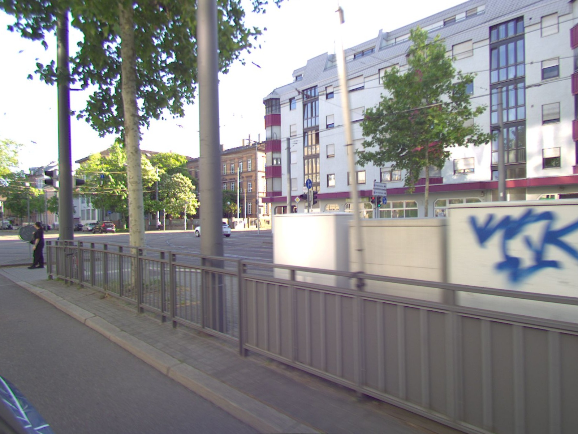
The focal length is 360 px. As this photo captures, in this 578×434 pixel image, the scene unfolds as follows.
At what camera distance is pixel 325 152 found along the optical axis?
34852mm

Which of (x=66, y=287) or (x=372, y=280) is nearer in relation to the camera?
(x=66, y=287)

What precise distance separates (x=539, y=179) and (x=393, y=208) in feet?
34.1

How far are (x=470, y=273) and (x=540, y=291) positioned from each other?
45cm

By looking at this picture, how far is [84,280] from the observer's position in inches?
276

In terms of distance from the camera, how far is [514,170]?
23.8 metres

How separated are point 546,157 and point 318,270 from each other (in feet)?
63.7

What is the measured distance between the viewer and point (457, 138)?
14735 mm

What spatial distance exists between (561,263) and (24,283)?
12827 mm

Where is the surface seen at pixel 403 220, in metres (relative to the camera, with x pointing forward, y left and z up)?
(29.86, -9.55, -0.30)

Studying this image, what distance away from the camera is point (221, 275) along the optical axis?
1178 centimetres

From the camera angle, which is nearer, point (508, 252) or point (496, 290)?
point (508, 252)

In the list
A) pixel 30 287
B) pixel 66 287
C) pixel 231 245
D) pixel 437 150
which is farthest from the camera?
pixel 231 245

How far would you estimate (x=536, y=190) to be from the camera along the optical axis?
74.9 feet

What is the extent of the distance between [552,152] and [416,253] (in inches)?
1010

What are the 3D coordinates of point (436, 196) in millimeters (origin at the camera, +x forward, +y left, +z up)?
(26917, -11103, 1495)

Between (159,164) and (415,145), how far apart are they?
64012mm

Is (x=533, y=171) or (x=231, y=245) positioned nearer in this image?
(x=533, y=171)

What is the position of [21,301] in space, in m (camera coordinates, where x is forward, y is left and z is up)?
(7.97, 5.80, -1.78)

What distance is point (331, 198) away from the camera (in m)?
32.8

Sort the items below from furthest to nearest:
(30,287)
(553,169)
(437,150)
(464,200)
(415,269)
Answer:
(464,200), (553,169), (437,150), (30,287), (415,269)

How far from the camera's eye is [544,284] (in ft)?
6.55

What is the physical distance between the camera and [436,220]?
27.5 metres
